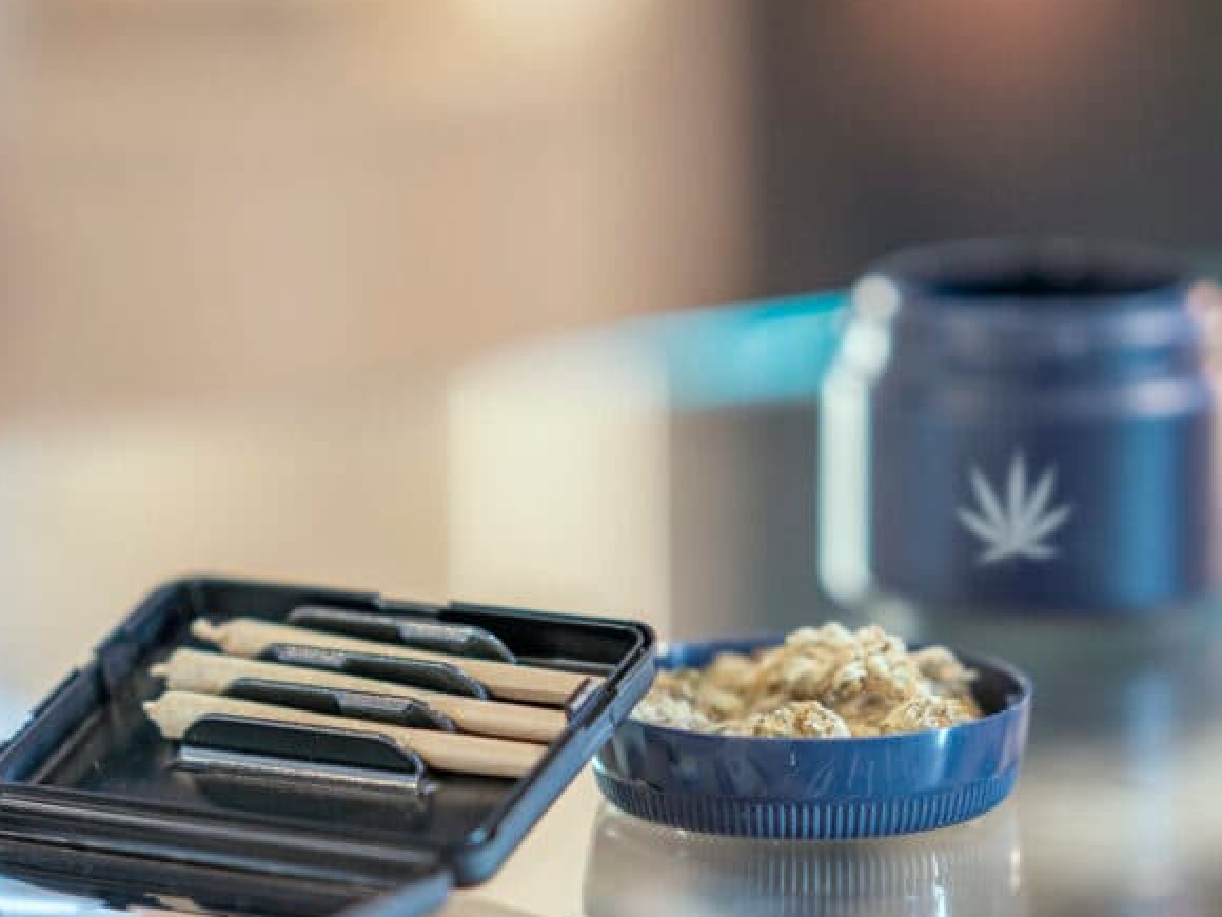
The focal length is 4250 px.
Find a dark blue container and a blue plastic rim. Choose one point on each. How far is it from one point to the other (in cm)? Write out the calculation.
Dark blue container: at (1035, 433), depth: about 63.3 cm
Blue plastic rim: at (818, 768), depth: about 53.5 cm
Difference in the image plane: about 6.1 cm
Depth difference = 63.3 - 53.5 = 9.8 cm
Distance = sqrt(difference in the image plane^2 + depth difference^2) = sqrt(6.1^2 + 9.8^2) = 11.5 cm
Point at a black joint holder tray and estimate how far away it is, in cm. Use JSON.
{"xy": [203, 812], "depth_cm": 51.2}
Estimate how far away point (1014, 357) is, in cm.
64.0
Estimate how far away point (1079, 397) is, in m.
0.636
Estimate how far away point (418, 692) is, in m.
0.537
